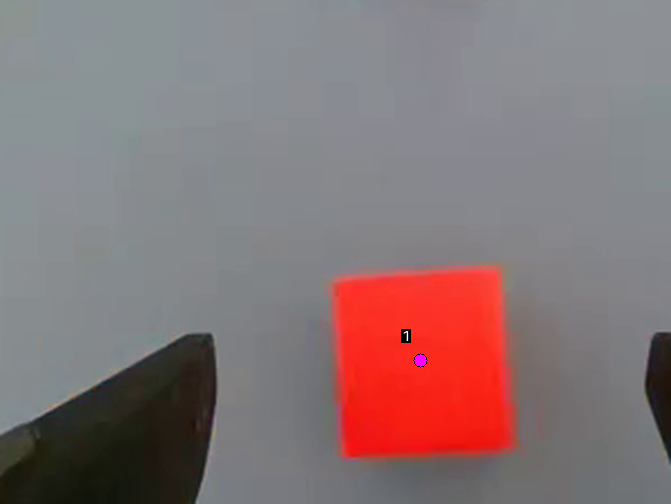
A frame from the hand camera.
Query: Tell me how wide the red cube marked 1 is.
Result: 2.9 cm
